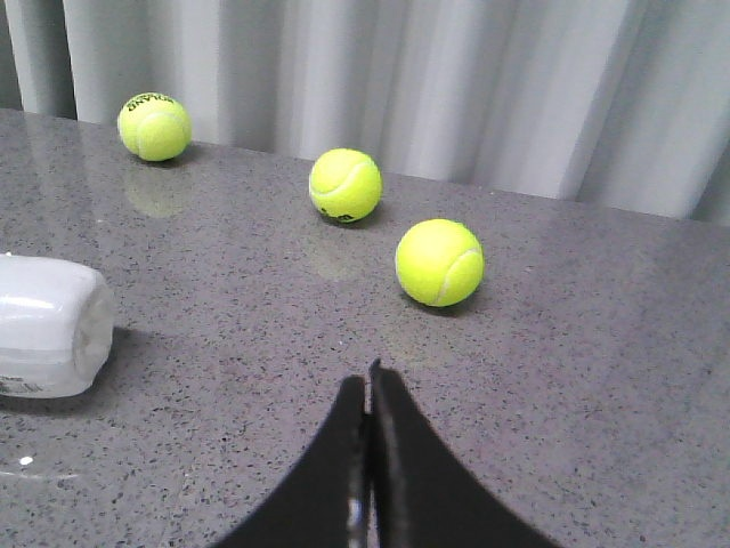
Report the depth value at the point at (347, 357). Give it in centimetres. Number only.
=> 37.3
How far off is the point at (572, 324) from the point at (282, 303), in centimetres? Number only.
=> 22.5
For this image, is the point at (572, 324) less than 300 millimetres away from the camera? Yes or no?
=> No.
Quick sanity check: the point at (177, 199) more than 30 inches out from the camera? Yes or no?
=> No.
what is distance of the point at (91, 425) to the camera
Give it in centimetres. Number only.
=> 30.3
